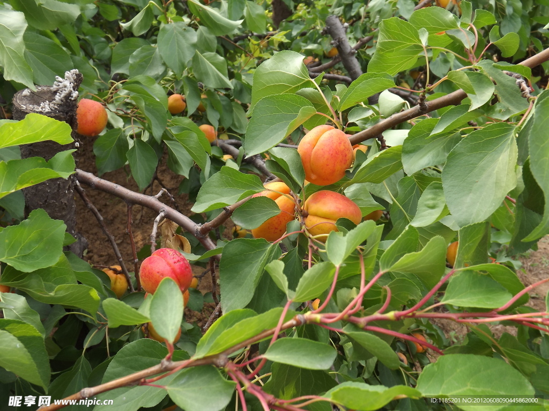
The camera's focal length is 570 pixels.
Q: Which is at a greater distance from the camera, the green leaf @ (x=472, y=377) or the tree trunk?
A: tree trunk
Q: Find the depth of the cluster of apricots @ (x=319, y=172). Give it in centimeters. Round it. Digits only.
A: 45
Q: What's the depth of the red-blushed apricot @ (x=325, y=154) in this frame? Give it in centimeters. Round it. Digits only.
A: 44
Q: Has the spot at pixel (x=87, y=297) got more than 20 centimetres of space between it and the camera? (Y/N)
A: Y
Q: Estimate the real-world distance between the red-blushed apricot @ (x=325, y=154) and the spot at pixel (x=291, y=169). Give it in centimeters. Round it. Digits only.
A: 3
Q: Please report the distance between the lens and the spot at pixel (x=273, y=252). Give it in centimeters. Round it. Digits only.
A: 44
Q: So how far is the tree trunk @ (x=59, y=187) from the green leaf @ (x=472, y=377)? Give it in centimeters. Round it. Digits only.
A: 42
Q: Calculate the distance from the cluster of apricots @ (x=319, y=172) to the spot at pixel (x=87, y=297). Give it in centimeters. Round it. Digits only.
A: 20
